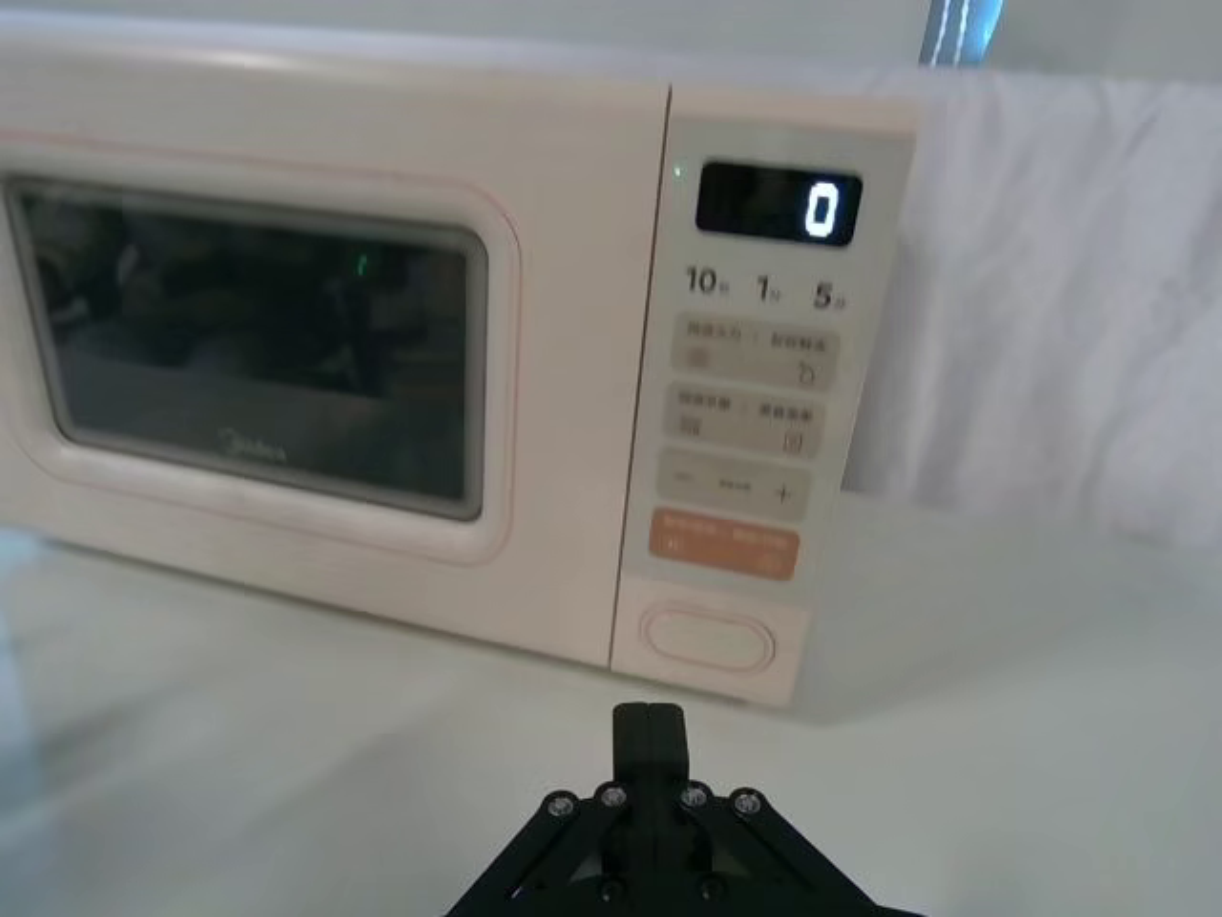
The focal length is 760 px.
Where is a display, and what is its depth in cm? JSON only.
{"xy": [795, 205], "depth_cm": 24.9}
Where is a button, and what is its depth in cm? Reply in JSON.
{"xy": [722, 640], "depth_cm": 32.0}
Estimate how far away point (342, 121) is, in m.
0.272
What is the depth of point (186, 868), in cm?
25.0
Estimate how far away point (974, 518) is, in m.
0.556
